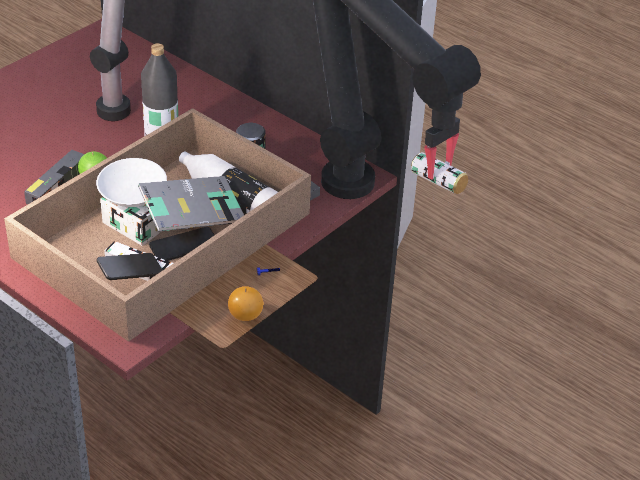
Q: So how far away from us is the can at (x=440, y=174) in this picture in feet?
A: 9.6 ft
Q: The bowl at (x=127, y=180) is less than 5.8 ft from camera, true?
A: No
Q: the depth at the phone at (x=129, y=266) in feet?
A: 9.3 ft
Q: What depth does the camera see the spot at (x=83, y=170) at in feet?
A: 10.4 ft
